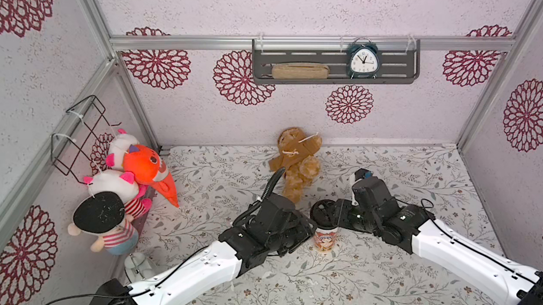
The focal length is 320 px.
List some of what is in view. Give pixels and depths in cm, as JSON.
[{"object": "teal alarm clock", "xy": [363, 58], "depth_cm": 91.5}, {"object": "pink white pig plush", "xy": [114, 179], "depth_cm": 85.8}, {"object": "black-haired doll plush", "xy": [104, 214], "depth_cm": 78.0}, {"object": "black wire basket", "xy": [74, 156], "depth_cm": 76.6}]
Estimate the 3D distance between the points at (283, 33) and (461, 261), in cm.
76.1
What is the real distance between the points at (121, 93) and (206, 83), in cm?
27.4
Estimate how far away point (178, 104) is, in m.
1.134
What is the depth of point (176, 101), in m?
1.117
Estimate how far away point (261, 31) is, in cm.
93.1
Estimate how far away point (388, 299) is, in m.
0.873
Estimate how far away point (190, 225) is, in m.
1.021
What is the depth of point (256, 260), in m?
0.603
